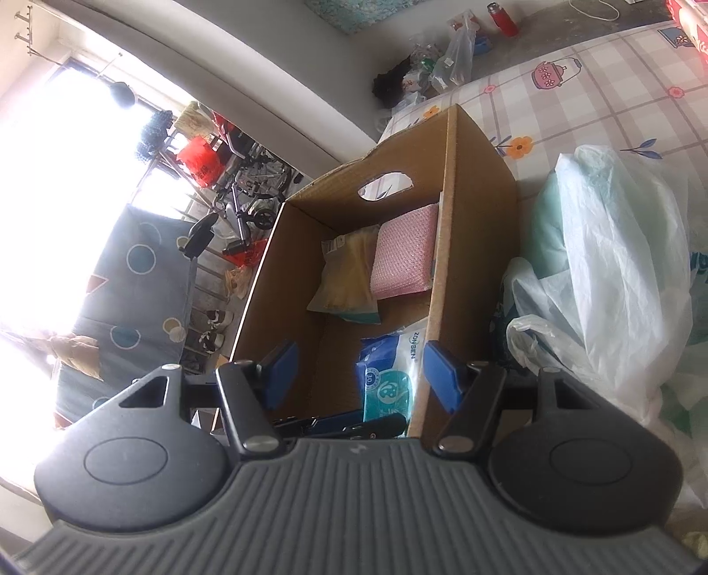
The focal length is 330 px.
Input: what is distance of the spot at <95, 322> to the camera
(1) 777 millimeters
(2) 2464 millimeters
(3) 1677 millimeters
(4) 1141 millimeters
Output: (3) 1677 millimeters
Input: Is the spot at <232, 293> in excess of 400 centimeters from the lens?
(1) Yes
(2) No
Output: (2) No
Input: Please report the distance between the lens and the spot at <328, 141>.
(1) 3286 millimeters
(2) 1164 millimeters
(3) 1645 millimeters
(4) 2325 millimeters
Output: (3) 1645 millimeters
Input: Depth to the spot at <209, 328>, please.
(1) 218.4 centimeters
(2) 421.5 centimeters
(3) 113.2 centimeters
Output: (1) 218.4 centimeters
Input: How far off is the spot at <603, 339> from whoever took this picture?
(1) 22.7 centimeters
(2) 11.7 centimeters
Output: (2) 11.7 centimeters
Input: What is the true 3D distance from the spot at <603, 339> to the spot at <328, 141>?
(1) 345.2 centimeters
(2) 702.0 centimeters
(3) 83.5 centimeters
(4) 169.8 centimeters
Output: (4) 169.8 centimeters
